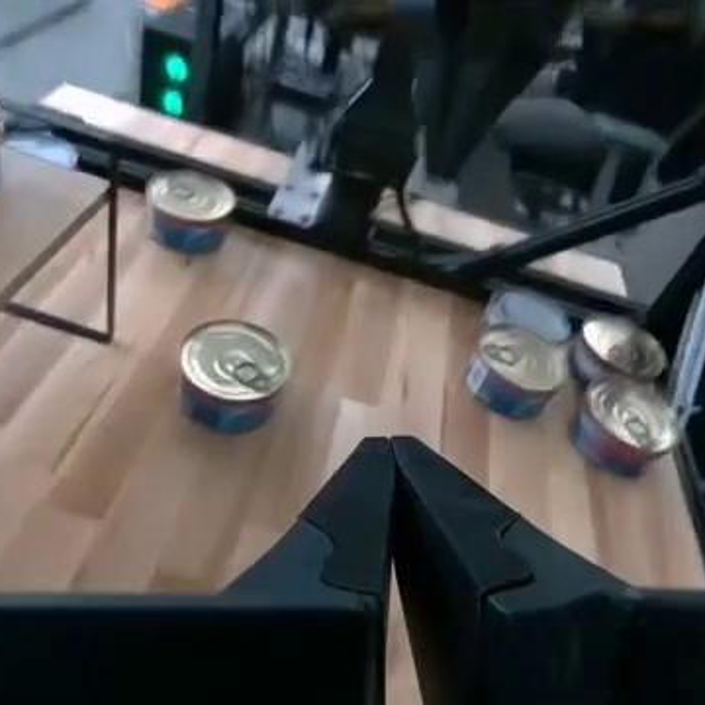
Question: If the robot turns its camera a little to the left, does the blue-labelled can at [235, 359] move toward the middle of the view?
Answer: Yes.

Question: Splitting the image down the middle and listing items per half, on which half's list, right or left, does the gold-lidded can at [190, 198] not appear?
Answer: Right.

